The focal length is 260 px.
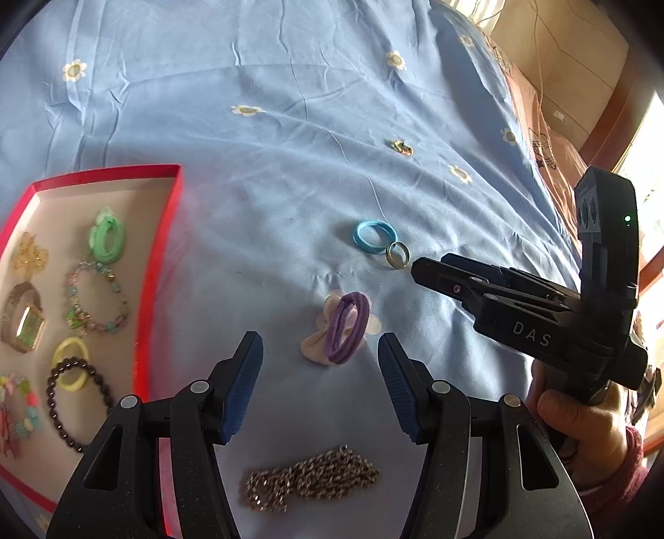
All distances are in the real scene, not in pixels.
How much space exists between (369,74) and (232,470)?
57.0 cm

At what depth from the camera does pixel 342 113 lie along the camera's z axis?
0.338m

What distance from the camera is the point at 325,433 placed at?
0.408 ft

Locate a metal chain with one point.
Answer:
(311, 476)

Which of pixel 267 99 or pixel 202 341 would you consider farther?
pixel 267 99

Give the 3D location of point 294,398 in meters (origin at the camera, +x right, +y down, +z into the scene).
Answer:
(-0.015, 0.072, 0.133)

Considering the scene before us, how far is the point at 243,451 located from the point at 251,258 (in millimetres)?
130

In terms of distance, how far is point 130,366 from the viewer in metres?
0.118

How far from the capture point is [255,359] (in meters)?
0.101

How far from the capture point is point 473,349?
171 mm

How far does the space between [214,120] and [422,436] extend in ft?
1.169

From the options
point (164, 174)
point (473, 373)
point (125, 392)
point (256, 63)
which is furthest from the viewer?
point (256, 63)

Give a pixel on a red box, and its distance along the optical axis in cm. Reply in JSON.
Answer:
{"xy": [156, 265], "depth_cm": 14.9}

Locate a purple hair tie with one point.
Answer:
[347,327]

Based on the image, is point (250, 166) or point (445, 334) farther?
point (250, 166)

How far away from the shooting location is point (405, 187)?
0.262 m

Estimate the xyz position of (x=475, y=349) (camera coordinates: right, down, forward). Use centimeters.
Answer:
(12.5, 6.2, 17.1)

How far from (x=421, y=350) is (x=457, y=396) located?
0.341ft

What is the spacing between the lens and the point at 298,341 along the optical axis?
0.511ft

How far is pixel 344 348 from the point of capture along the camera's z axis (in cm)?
14.2
